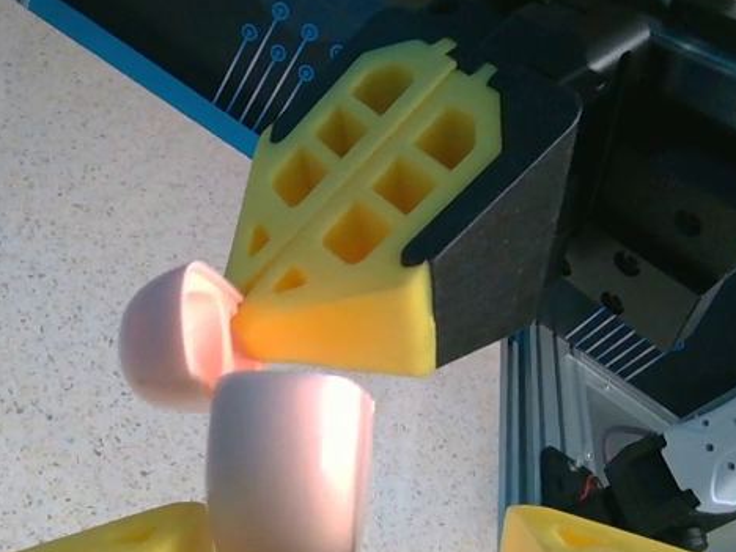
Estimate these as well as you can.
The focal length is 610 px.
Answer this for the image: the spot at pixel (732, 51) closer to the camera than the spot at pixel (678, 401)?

yes

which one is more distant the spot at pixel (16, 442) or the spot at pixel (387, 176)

the spot at pixel (16, 442)

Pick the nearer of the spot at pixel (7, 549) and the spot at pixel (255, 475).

the spot at pixel (255, 475)

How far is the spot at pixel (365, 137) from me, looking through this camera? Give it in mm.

115 mm

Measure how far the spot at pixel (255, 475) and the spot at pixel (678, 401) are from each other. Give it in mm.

893 mm

